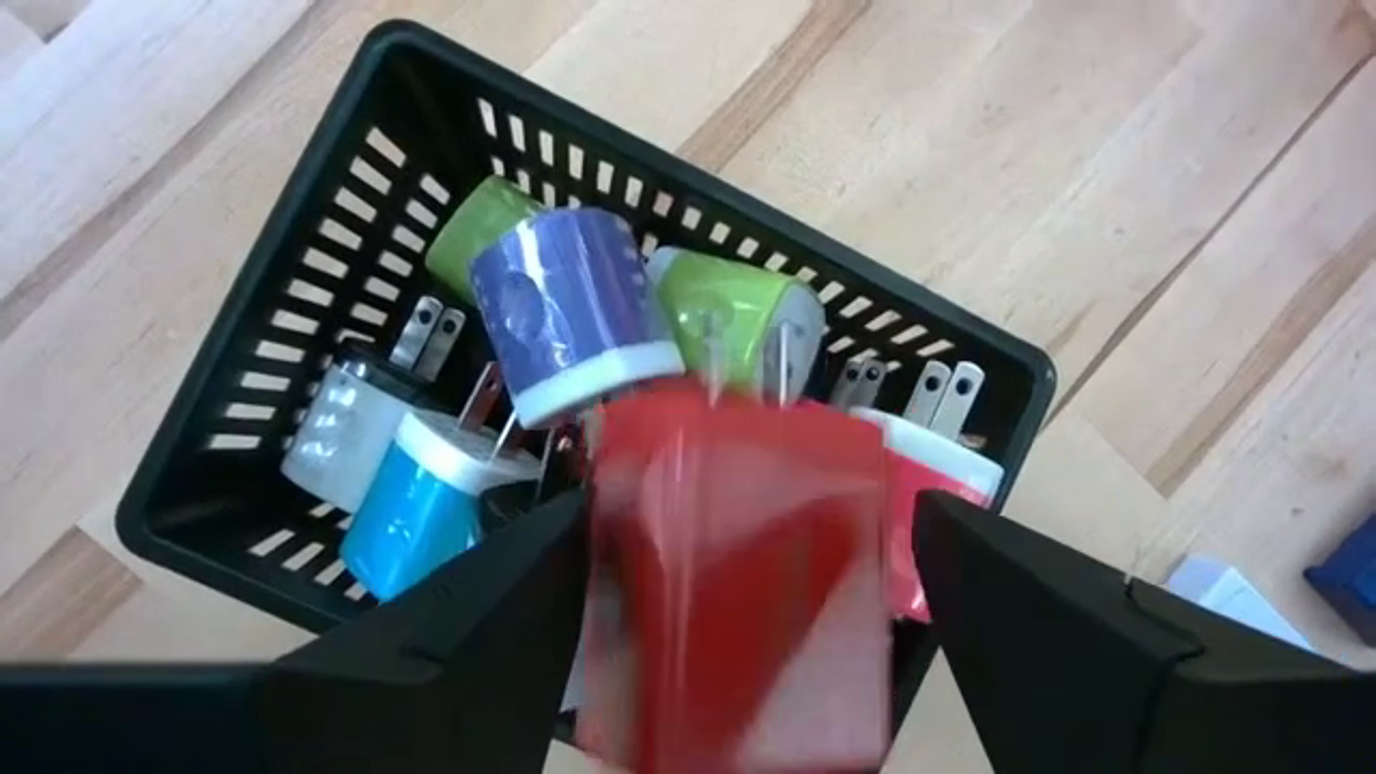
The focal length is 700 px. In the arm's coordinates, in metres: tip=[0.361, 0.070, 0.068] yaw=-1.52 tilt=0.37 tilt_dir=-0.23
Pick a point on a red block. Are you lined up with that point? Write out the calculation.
Red block: pixel (742, 549)
Going straight down, the gripper lands at: (758, 515)
Error right in the picture: about -0.005 m
Error up in the picture: about -0.002 m
Picture right, in the arm's axes = (cos(yaw), sin(yaw)) = (cos(-1.52), sin(-1.52)) = (0.051, -0.999)
Picture up, in the arm's axes = (-sin(yaw), cos(yaw)) = (0.999, 0.051)
Move = error right * picture right + error up * picture up = -0.005 * (0.051, -0.999) + (-0.002) * (0.999, 0.051) = (-0.002, 0.005) m
Goal = tip + move = (0.361, 0.070) + (-0.002, 0.005) = (0.359, 0.075) m
Length of the move = sqrt((-0.002)^2 + 0.005^2) = 0.005 m
Lined up (within 0.02 m)? 0.005 < 0.02, so yes
